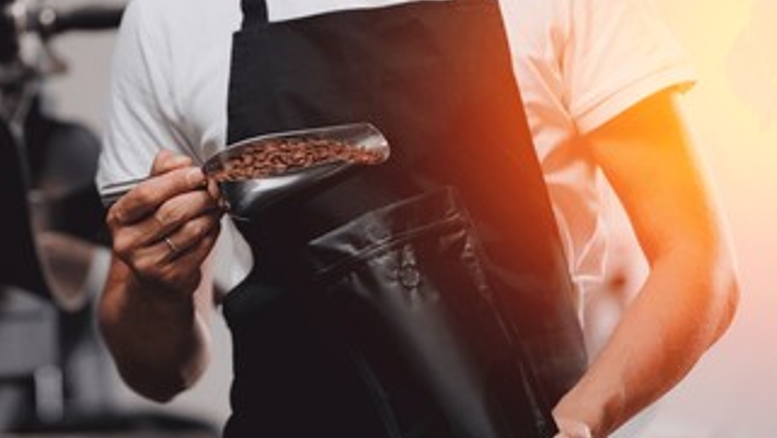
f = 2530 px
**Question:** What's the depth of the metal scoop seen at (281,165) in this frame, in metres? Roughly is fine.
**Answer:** 2.06 metres

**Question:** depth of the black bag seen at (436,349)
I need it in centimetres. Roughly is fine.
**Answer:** 203 centimetres

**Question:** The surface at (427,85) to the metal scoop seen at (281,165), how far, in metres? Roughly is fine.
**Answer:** 0.35 metres

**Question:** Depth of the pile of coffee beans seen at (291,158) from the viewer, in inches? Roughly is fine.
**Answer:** 80 inches

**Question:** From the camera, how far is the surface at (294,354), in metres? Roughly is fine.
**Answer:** 2.42 metres

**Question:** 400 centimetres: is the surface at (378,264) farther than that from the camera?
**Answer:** no

